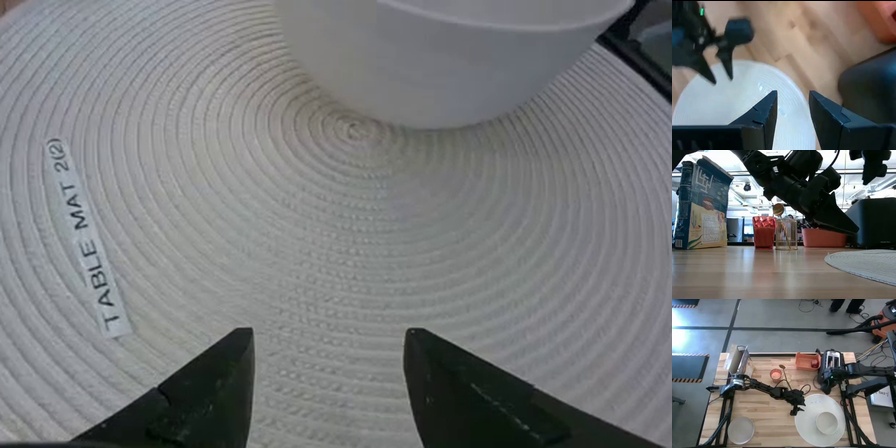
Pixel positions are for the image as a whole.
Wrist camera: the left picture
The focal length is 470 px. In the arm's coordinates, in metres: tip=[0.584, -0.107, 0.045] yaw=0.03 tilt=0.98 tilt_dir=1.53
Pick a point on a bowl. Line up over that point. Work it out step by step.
Bowl: pixel (443, 52)
Spot straight below the gripper: (308, 408)
Offset right in the picture ~ 0.038 m
Offset up in the picture ~ 0.094 m
Picture right, in the arm's axes = (cos(yaw), sin(yaw)) = (cos(0.03), sin(0.03)) = (1.000, 0.030)
Picture up, in the arm's axes = (-sin(yaw), cos(yaw)) = (-0.030, 1.000)
Move = offset right * picture right + offset up * picture up = 0.038 * (1.000, 0.030) + 0.094 * (-0.030, 1.000) = (0.035, 0.095) m
Target = tip + move = (0.584, -0.107) + (0.035, 0.095) = (0.619, -0.012) m
Length of the move = sqrt(0.035**2 + 0.095**2) = 0.101 m
Already lined up (within 0.02 m)? 0.101 >= 0.02, so no
